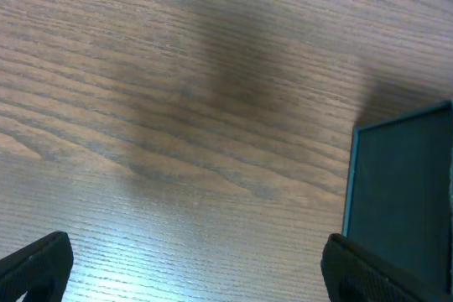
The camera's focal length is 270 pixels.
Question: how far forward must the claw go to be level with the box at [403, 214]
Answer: Around 5.8 cm forward.

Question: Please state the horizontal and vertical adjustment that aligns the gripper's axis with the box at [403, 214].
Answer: Shift 12.6 cm to the right and 3.3 cm down.

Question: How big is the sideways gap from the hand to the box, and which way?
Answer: 12.6 cm to the right.

